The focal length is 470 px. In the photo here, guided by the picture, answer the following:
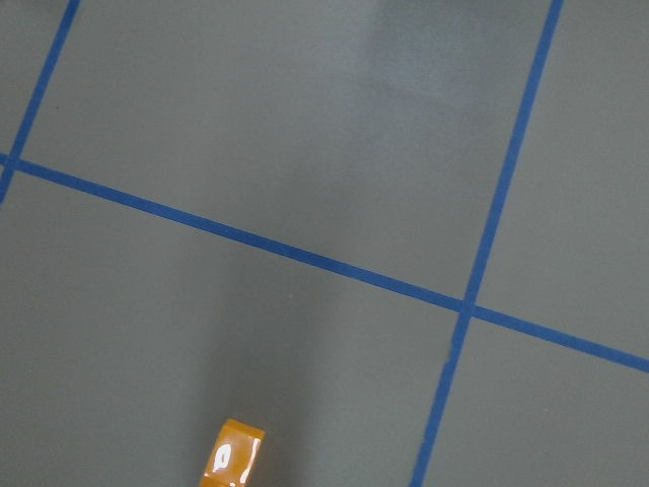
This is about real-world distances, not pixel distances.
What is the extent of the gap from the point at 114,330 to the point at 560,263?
36.7cm

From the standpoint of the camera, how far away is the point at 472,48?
0.398 m

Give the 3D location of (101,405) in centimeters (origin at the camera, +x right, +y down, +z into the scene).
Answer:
(-18.1, 13.2, 37.8)

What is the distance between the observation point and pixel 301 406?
375 mm

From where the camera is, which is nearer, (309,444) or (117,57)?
(309,444)

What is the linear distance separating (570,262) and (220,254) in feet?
0.936

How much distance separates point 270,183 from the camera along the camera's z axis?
15.41 inches

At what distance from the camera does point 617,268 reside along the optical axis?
0.379m

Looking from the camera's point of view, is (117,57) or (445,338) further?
(117,57)

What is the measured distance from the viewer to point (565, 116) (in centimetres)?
39.1

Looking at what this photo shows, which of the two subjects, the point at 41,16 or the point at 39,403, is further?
the point at 41,16

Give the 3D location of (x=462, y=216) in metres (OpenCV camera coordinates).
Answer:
(0.113, -0.021, 0.385)

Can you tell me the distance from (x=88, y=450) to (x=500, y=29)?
0.487 meters

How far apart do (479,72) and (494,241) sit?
14.4 cm

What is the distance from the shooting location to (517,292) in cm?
37.9

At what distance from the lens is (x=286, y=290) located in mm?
383

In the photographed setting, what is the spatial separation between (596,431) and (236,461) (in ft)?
0.918

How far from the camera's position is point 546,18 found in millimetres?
399

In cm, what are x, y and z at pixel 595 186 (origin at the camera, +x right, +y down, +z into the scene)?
(22.2, -4.6, 38.5)

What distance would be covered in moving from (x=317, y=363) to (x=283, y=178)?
0.155 m

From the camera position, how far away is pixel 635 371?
1.218 feet
